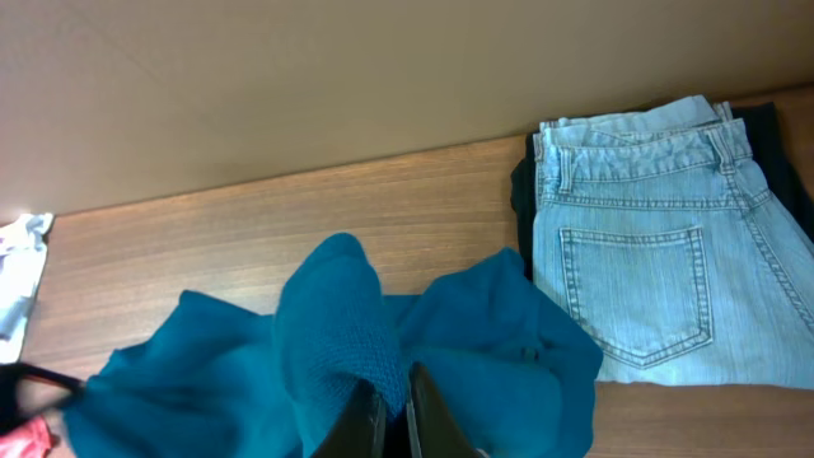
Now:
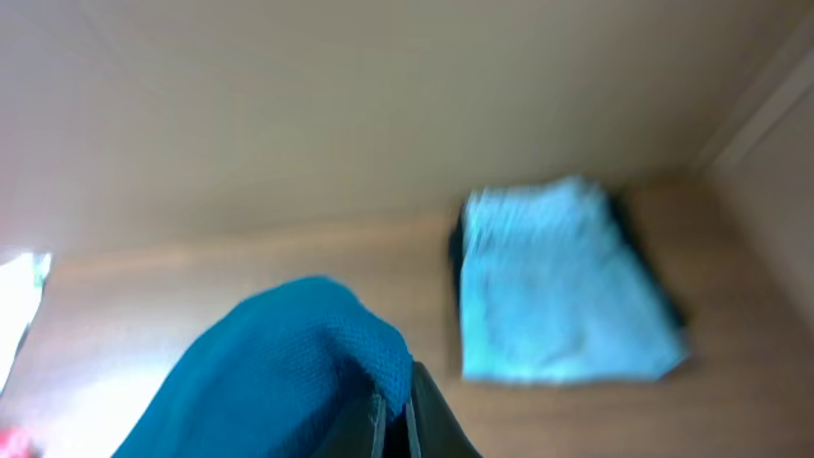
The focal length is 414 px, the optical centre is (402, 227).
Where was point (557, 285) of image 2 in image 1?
[674, 245]
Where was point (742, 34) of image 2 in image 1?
out of view
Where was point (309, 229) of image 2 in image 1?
[333, 168]
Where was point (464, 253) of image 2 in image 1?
[538, 196]
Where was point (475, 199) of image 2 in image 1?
[549, 126]
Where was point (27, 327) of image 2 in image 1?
[32, 295]
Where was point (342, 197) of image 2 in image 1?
[371, 127]
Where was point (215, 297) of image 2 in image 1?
[228, 255]
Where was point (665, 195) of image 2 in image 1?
out of view
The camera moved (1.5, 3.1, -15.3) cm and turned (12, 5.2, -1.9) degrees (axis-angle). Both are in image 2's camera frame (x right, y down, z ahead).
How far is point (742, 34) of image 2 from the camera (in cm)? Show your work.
Same point in image 1: out of view, so can't triangulate
Estimated depth ≈ 44.7 cm
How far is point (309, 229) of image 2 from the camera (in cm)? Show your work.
Same point in image 1: (333, 168)
Lens distortion: small
Without the rotation = (333, 168) rotated by (-12, -5.2, 1.9) degrees = (295, 252)
Disparity in y = 252 − 229 = 23 px
Pixels from centre = 252 − 227 = 25 px
Depth = (focal length × move down − pixels from centre × move ahead) / disparity = (414 × 3.1 − 25 × (-15.3)) / 23 = (1283.4 − (-382.5)) / 23 = 1665.9 / 23 = 72.4 cm
